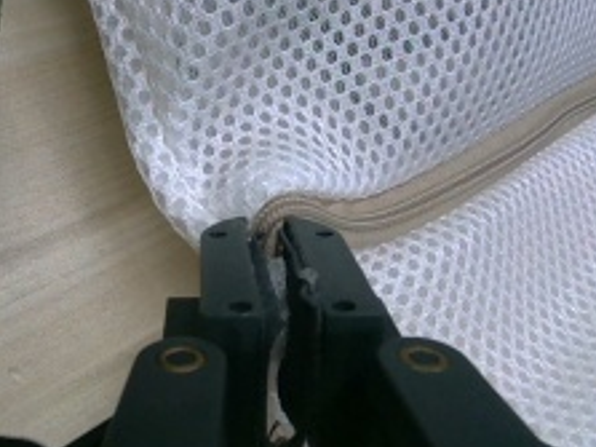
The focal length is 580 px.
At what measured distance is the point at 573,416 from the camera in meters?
0.157

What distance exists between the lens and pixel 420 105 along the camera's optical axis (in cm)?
16.6

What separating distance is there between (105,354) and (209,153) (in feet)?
0.152

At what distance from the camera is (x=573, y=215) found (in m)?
0.197

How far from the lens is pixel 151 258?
0.124 m

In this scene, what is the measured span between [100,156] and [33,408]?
0.057 metres

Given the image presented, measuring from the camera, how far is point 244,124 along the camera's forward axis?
0.126 meters

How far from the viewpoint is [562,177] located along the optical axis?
20.0 cm

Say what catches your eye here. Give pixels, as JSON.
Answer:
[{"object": "mesh", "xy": [402, 54]}]

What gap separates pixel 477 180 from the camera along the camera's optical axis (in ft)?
0.584

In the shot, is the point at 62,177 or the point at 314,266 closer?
the point at 314,266

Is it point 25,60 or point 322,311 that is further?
point 25,60

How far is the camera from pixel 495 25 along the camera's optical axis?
0.594 ft

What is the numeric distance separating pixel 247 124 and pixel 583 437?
0.373ft

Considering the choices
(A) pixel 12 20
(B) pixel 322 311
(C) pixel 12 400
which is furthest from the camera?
(A) pixel 12 20

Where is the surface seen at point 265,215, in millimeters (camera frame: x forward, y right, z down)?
(112, -7, -2)

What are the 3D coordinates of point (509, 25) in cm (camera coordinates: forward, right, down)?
(18.6, 6.3, -6.0)
